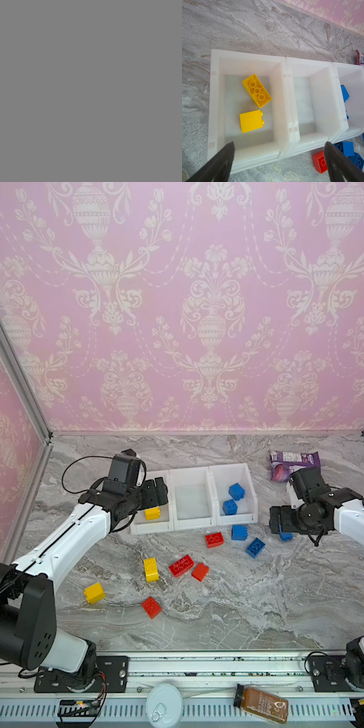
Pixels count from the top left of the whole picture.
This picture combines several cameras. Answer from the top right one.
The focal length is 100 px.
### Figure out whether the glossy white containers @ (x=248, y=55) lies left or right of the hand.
left

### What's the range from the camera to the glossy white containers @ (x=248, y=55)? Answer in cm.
16.8 centimetres

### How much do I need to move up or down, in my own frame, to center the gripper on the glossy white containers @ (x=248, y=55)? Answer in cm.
up 5.8 centimetres

